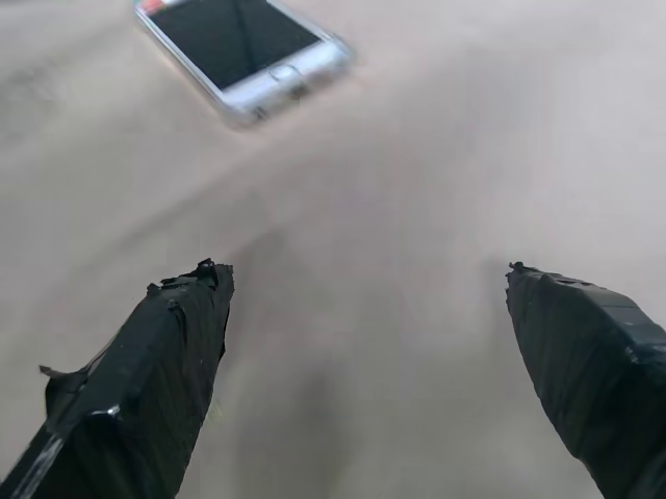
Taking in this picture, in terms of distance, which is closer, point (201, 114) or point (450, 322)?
point (450, 322)

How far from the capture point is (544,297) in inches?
3.23

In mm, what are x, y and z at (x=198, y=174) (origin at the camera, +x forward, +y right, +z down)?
(151, -48, -28)

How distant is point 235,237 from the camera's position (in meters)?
0.131

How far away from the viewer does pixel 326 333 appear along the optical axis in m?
0.108

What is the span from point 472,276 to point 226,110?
0.118 meters

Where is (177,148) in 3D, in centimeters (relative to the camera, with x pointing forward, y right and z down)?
(16.2, -5.9, -4.0)

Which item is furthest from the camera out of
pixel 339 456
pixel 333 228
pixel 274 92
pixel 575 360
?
pixel 274 92

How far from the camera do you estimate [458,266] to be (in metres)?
0.114

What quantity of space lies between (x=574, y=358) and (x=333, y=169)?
9.5 centimetres

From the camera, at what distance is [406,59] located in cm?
17.3

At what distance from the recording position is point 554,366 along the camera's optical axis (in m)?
0.077

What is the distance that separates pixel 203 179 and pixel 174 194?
0.038 feet

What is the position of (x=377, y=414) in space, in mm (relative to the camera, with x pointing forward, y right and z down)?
(96, 12, 39)

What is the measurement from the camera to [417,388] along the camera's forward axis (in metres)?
0.097

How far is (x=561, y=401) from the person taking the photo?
0.074 meters

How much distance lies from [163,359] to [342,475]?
0.166ft

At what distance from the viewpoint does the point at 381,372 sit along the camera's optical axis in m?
0.102

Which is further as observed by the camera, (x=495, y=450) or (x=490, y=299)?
(x=490, y=299)

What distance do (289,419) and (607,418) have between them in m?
0.064

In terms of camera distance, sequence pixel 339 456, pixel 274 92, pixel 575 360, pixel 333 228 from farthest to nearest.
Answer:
pixel 274 92
pixel 333 228
pixel 339 456
pixel 575 360

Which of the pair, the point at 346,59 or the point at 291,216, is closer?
the point at 291,216

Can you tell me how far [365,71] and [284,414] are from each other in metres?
0.139
